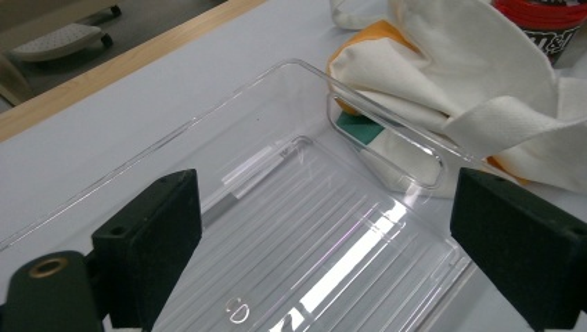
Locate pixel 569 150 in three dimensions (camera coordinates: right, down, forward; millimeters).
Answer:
(164, -10, 177)

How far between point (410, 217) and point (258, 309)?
4.59 inches

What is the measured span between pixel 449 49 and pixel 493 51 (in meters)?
0.026

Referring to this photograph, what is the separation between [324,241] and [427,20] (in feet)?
0.537

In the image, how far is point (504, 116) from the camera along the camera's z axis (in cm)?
13.0

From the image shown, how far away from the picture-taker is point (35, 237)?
0.769 ft

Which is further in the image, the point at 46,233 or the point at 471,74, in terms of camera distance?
the point at 46,233

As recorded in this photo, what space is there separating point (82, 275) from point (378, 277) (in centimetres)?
16.6

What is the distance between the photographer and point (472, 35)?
7.55 inches

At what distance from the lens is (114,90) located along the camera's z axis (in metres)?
0.336

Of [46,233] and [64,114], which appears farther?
[64,114]

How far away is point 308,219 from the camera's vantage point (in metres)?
0.214

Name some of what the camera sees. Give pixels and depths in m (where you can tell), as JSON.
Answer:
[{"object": "white cloth bag", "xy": [486, 71], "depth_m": 0.199}, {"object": "clear plastic tray", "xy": [380, 116]}]

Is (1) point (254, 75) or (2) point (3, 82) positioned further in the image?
(2) point (3, 82)

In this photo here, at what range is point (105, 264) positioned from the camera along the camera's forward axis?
0.201 feet

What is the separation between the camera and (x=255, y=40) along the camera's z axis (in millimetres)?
360

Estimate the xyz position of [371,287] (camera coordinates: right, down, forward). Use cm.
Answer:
(4.7, 7.4, 18.3)

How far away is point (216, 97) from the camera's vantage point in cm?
30.7
